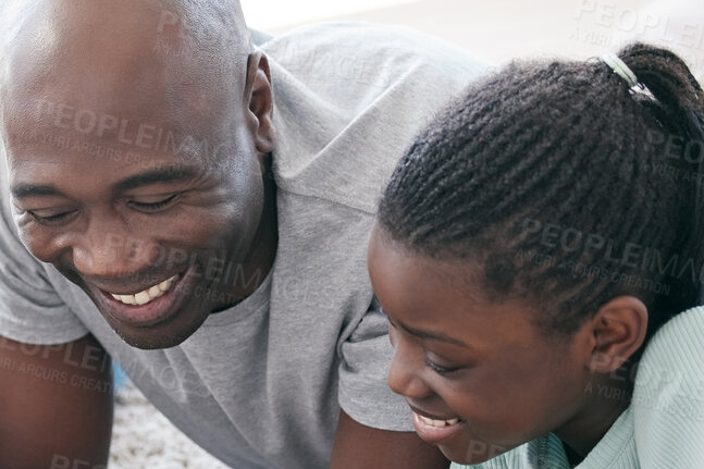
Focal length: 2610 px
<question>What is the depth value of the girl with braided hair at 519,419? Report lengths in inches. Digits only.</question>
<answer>56.6</answer>
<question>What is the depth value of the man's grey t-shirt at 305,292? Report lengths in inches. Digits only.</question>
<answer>62.1</answer>
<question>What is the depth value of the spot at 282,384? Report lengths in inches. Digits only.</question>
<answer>63.7</answer>
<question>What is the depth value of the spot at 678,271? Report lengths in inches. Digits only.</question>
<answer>57.0</answer>
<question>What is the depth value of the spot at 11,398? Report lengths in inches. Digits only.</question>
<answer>67.3</answer>
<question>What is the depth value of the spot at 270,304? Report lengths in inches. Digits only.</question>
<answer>63.0</answer>
